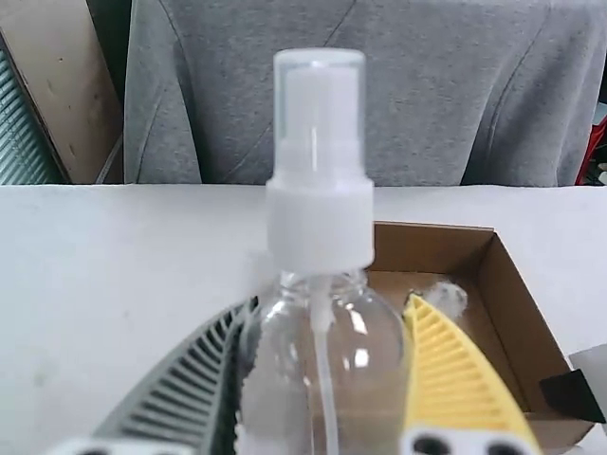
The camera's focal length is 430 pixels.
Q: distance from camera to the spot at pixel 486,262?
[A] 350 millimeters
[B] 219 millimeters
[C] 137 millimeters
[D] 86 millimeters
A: A
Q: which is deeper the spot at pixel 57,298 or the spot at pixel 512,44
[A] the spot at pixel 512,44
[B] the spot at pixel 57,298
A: A
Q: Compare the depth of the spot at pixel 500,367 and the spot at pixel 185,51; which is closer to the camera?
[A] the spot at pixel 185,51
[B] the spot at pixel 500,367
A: B
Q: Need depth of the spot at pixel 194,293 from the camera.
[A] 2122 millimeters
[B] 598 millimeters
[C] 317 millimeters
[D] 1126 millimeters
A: C
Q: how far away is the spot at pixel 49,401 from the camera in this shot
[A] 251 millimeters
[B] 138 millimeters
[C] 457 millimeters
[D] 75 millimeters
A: A
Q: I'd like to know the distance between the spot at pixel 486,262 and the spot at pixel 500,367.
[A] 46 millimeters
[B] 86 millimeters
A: B
